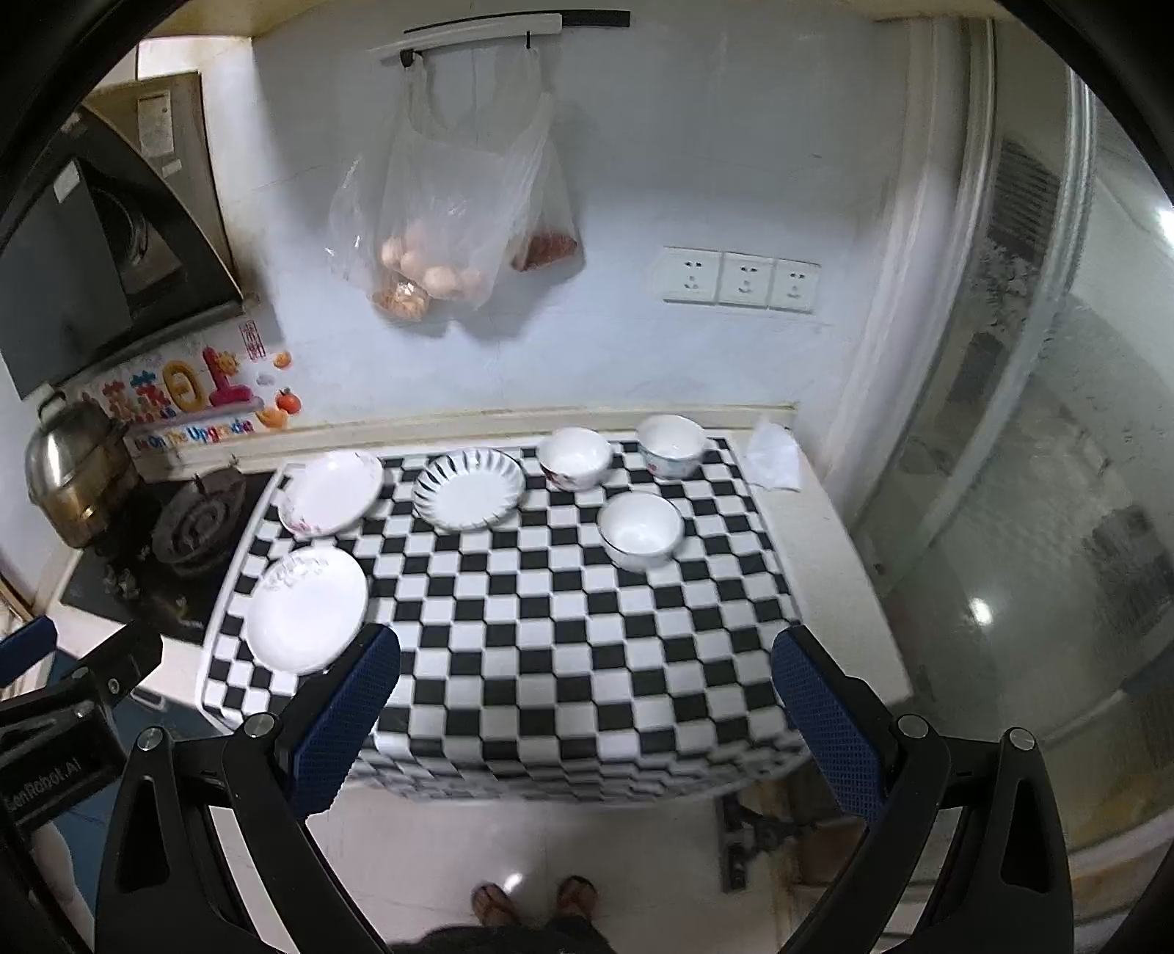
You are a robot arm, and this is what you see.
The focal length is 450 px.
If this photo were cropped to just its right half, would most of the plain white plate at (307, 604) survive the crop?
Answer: No.
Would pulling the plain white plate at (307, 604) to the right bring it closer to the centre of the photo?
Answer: Yes.
